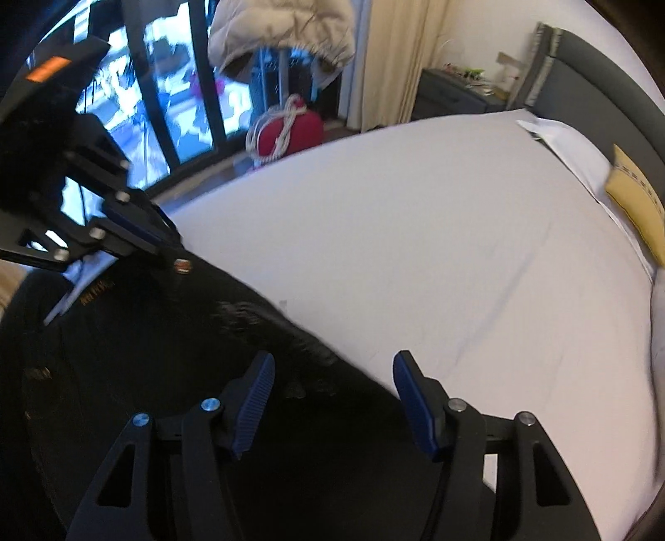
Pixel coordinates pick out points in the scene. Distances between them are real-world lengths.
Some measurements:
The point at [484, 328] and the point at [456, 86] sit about 131.9cm from each other.
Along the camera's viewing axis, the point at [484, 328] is 24.2cm out.
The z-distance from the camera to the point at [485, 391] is 20.9cm.
